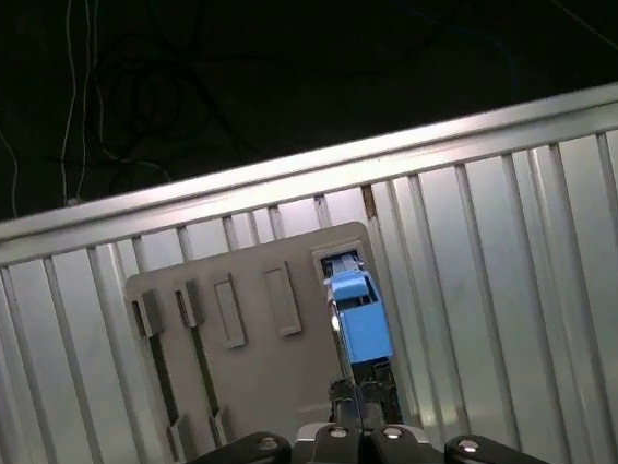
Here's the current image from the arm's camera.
Is it pixel (33, 38) or pixel (574, 312) that's closer to the camera?
Answer: pixel (574, 312)
Pixel (409, 420) is it farther from camera than pixel (539, 8)? Return a boolean.
Answer: false
does the grey holder at (276, 393) exceed 9 inches in distance from the camera
Return a boolean.
Answer: true
